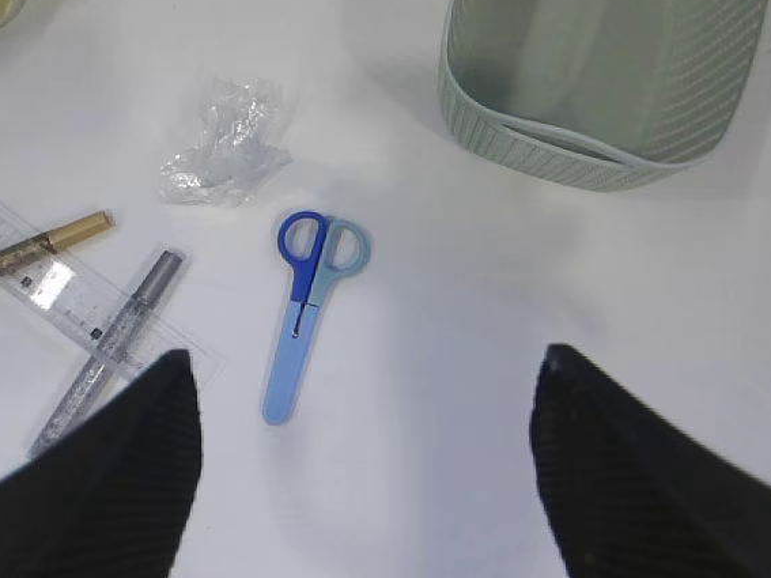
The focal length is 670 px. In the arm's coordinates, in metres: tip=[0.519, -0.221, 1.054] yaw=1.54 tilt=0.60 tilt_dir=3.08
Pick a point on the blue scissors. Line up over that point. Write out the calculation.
Blue scissors: at (307, 306)
Where the gripper would land: (344, 348)
Error right in the picture: about -0.022 m
Error up in the picture: about 0.024 m
Picture right, in the arm's axes = (cos(yaw), sin(yaw)) = (cos(1.54), sin(1.54)) = (0.031, 1.000)
Picture up, in the arm's axes = (-sin(yaw), cos(yaw)) = (-1.000, 0.031)
Move = error right * picture right + error up * picture up = -0.022 * (0.031, 1.000) + 0.024 * (-1.000, 0.031) = (-0.025, -0.021) m
Goal = tip + move = (0.519, -0.221) + (-0.025, -0.021) = (0.494, -0.242) m
Length of the move = sqrt((-0.025)^2 + (-0.021)^2) = 0.033 m
Lined up to begin with (within 0.02 m)? 0.033 >= 0.02, so no
